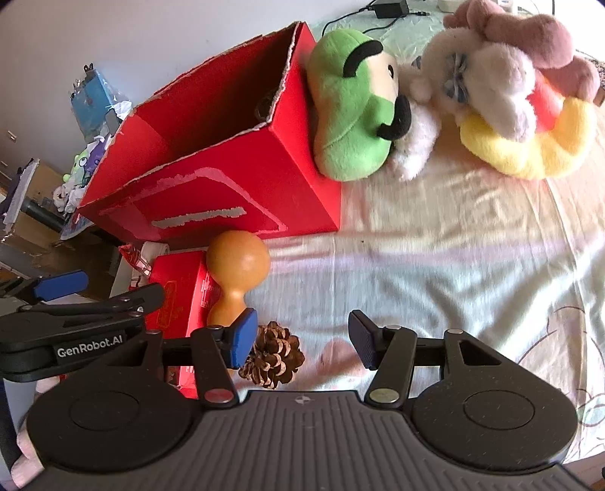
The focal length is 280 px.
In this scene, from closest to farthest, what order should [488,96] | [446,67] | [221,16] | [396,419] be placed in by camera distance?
[396,419], [488,96], [446,67], [221,16]

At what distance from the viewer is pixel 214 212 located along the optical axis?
0.772 feet

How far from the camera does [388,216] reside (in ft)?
0.748

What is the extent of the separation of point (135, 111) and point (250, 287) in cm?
32.6

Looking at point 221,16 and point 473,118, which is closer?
point 473,118

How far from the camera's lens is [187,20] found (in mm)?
515

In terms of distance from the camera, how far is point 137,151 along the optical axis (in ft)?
1.120

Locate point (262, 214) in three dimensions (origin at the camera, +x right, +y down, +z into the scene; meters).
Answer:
(-0.036, -0.025, 0.234)

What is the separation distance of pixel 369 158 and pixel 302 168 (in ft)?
0.148

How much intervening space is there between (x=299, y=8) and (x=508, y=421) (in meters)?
0.738

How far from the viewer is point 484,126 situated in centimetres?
15.3

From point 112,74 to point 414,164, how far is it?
99.9 cm

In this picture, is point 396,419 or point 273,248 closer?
point 396,419

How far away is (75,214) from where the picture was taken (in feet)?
2.082

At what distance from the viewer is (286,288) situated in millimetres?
240

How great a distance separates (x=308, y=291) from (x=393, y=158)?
12.7 centimetres

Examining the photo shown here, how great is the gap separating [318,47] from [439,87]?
0.311 ft

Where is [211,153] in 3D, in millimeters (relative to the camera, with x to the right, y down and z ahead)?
(-60, -58, 168)

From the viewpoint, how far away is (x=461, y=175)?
0.211 m

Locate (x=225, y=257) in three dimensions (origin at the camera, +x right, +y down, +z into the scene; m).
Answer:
(-0.064, 0.011, 0.221)

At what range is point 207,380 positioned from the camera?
6.0 cm

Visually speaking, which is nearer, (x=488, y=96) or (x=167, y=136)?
(x=488, y=96)

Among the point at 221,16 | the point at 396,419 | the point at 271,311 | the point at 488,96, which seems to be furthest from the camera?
the point at 221,16
